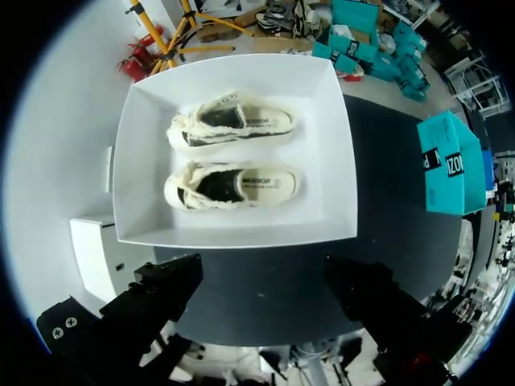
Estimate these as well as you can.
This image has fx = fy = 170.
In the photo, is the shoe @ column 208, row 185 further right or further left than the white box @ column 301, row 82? Left.
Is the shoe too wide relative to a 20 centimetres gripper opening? No.
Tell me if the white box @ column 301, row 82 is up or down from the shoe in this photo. Up.
